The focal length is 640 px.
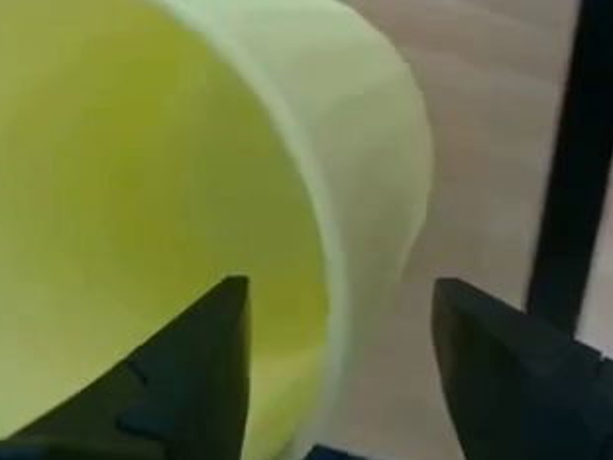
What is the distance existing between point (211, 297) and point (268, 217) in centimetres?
8.7

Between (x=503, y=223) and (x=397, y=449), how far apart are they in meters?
0.08

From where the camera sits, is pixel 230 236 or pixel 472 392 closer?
pixel 472 392

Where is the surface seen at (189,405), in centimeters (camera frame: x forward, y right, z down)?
(6.3, -1.1, 1.7)

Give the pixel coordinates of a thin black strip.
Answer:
(586, 99)

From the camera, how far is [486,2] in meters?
0.15

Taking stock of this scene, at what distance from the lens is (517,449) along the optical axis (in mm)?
80

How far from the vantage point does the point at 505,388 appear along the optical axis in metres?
0.08

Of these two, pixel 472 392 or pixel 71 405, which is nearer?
pixel 71 405

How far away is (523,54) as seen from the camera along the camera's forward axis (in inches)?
6.00

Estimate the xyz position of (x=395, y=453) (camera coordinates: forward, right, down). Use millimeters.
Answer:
(201, 27, 69)

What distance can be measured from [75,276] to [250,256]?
48mm

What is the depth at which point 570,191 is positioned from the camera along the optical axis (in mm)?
161

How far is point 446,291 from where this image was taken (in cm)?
10.3

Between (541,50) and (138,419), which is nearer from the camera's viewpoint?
(138,419)

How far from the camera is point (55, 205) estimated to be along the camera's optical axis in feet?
0.50

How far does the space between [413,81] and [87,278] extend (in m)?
0.10

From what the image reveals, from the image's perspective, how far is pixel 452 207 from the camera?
16.9 centimetres
